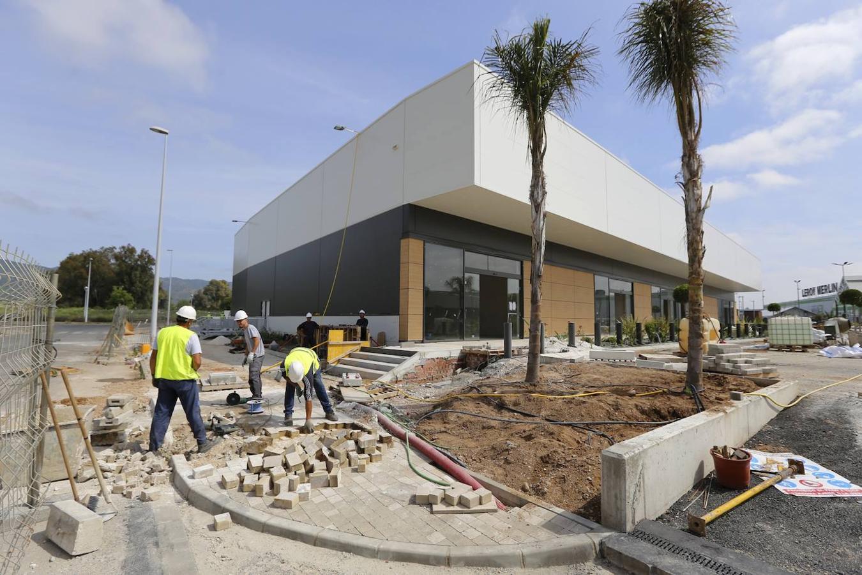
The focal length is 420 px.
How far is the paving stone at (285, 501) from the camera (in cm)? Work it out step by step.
Endpoints: (273, 500), (298, 500)
Physical span ≈ 23.7 cm
Apparent span = 298 - 273 = 25 px
Depth = focal length * physical span / apparent span = 420 * 23.7 / 25 = 398.2 cm
